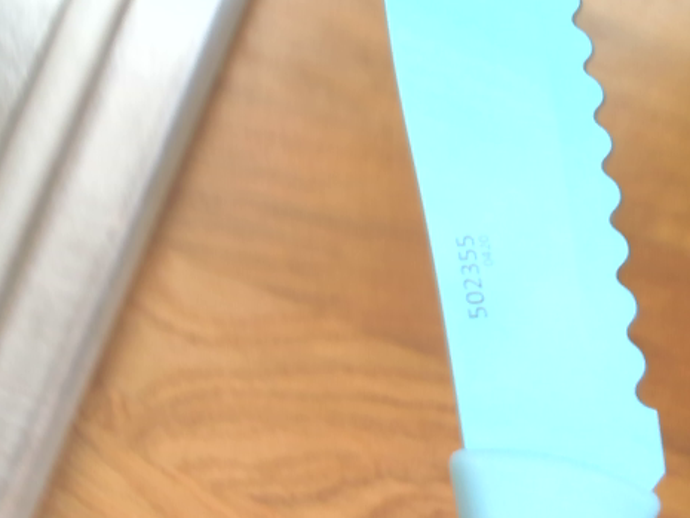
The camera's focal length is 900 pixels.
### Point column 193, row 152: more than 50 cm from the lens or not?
No.

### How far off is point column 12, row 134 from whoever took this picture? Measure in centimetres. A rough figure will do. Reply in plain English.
Point column 12, row 134 has a depth from the camera of 23 cm.

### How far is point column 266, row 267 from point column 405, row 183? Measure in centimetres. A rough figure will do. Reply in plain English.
The distance of point column 266, row 267 from point column 405, row 183 is about 4 cm.

